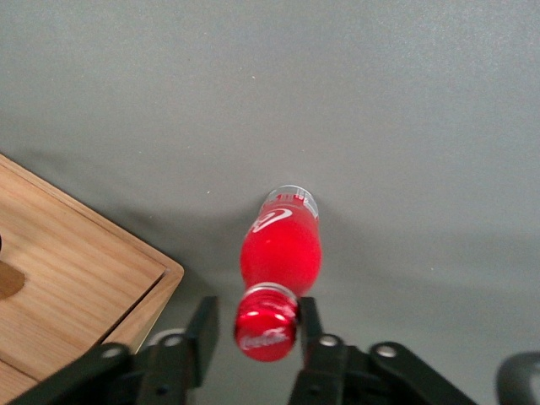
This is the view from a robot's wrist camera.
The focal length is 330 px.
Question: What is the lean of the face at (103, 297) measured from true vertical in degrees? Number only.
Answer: 2

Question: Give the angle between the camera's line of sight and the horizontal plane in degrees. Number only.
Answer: 73

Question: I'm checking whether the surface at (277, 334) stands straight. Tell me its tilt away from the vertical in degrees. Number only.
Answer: 84

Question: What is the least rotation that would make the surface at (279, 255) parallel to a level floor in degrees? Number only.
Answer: 62

